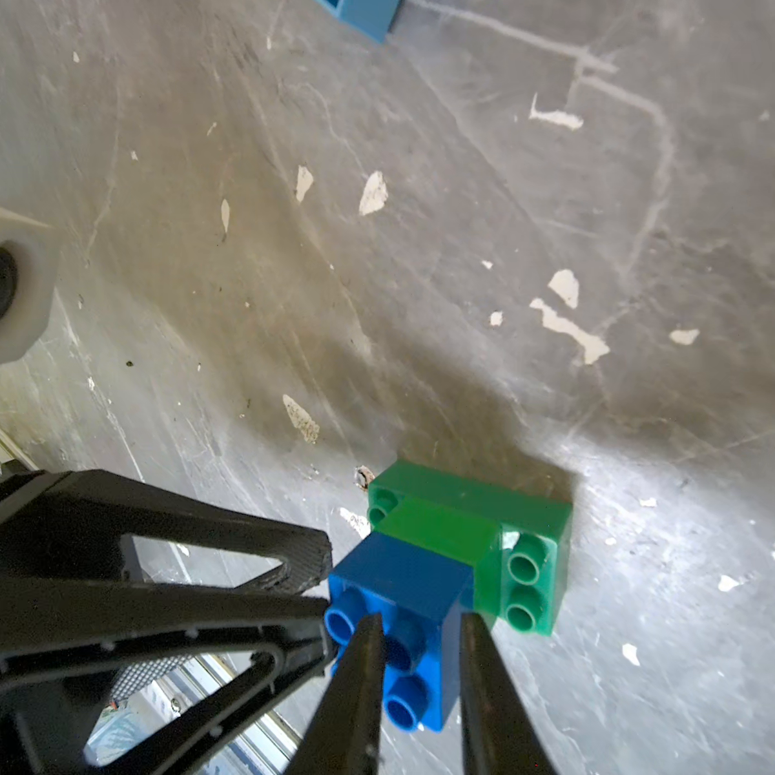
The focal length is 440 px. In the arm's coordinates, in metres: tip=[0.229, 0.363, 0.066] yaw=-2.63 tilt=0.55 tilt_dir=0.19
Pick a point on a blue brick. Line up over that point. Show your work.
Blue brick: pixel (393, 579)
Where the gripper would land: (416, 639)
Offset right in the picture ≈ -0.009 m
Offset up in the picture ≈ 0.006 m
Picture right, in the arm's axes = (cos(yaw), sin(yaw)) = (cos(-2.63), sin(-2.63)) = (-0.872, -0.490)
Picture up, in the arm's axes = (-sin(yaw), cos(yaw)) = (0.490, -0.872)
Move = offset right · picture right + offset up · picture up = -0.009 · (-0.872, -0.490) + 0.006 · (0.490, -0.872) = (0.011, -0.001) m
New position = tip + move = (0.229, 0.363) + (0.011, -0.001) = (0.240, 0.362) m
Length of the move = √(0.011² + (-0.001)²) = 0.011 m
Lined up already (within 0.02 m)? 0.011 < 0.02, so yes
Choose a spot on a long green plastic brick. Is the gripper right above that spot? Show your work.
Long green plastic brick: pixel (535, 520)
Where the gripper would land: (416, 639)
Offset right in the picture ≈ 0.013 m
Offset up in the picture ≈ 0.007 m
Picture right, in the arm's axes = (cos(yaw), sin(yaw)) = (cos(-2.63), sin(-2.63)) = (-0.872, -0.490)
Picture up, in the arm's axes = (-sin(yaw), cos(yaw)) = (0.490, -0.872)
Move = offset right · picture right + offset up · picture up = 0.013 · (-0.872, -0.490) + 0.007 · (0.490, -0.872) = (-0.008, -0.012) m
New position = tip + move = (0.229, 0.363) + (-0.008, -0.012) = (0.221, 0.351) m
Length of the move = √((-0.008)² + (-0.012)²) = 0.014 m
Lined up (within 0.02 m)? 0.014 < 0.02, so yes
